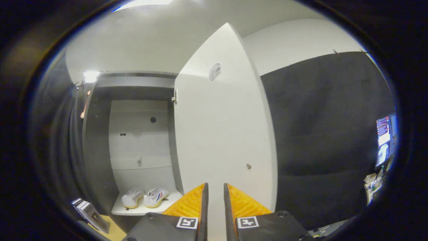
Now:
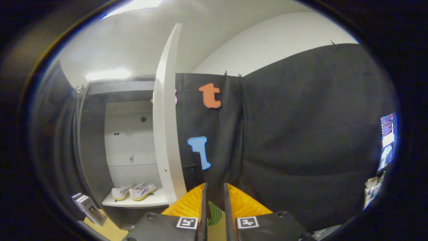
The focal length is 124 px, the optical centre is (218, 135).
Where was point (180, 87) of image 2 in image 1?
hidden
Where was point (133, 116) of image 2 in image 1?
[142, 116]
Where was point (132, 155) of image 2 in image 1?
[140, 158]
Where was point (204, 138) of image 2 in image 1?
hidden
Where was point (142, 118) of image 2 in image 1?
[151, 118]
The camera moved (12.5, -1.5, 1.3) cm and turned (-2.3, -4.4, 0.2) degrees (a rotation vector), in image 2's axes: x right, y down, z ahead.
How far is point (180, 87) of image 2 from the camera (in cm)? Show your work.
In image 1: hidden, so can't triangulate
Estimated depth ≈ 97.5 cm
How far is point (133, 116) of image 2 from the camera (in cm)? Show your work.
In image 1: (142, 116)
Lens distortion: too large to triangulate
Estimated depth ≈ 62.0 cm
